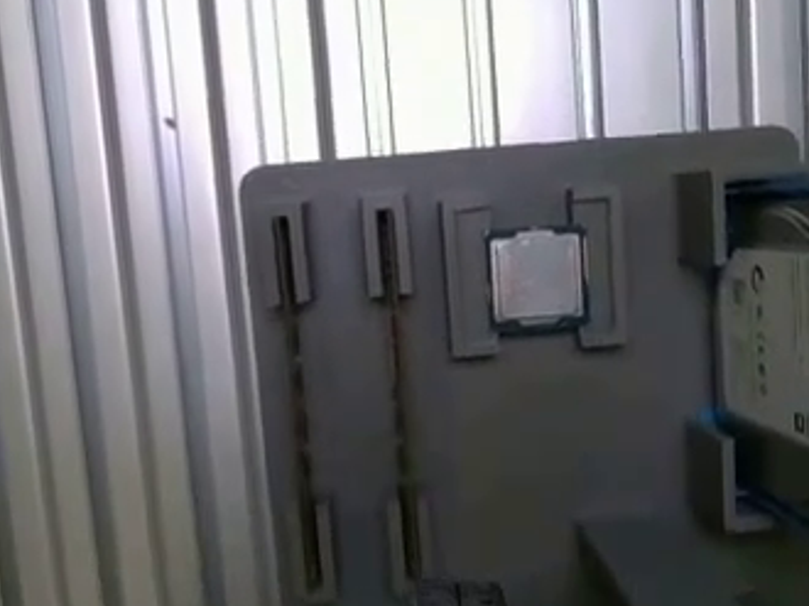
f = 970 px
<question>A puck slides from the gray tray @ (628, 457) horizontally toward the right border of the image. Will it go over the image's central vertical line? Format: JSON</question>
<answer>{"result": "no"}</answer>
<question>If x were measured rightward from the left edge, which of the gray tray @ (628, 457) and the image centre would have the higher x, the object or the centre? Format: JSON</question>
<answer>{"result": "the object"}</answer>
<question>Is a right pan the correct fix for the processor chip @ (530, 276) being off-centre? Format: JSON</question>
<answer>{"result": "yes"}</answer>
